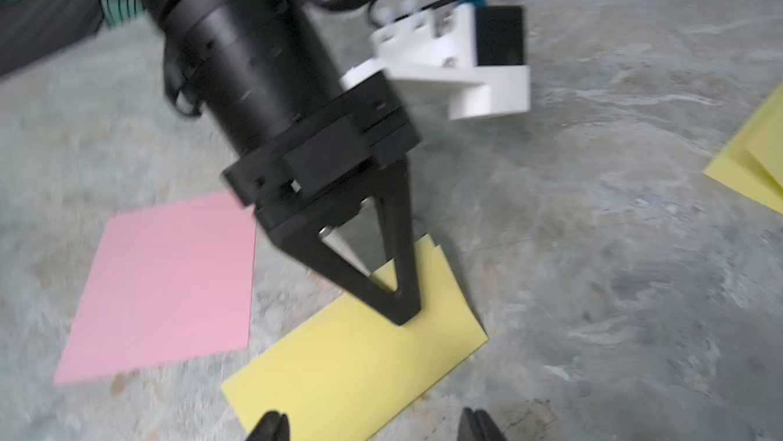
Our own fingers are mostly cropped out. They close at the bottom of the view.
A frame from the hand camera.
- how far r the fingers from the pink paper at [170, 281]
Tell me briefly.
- It measures 20.8 centimetres.
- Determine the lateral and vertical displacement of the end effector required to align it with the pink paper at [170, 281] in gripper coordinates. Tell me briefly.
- It's 13.2 centimetres to the left and 6.3 centimetres down.
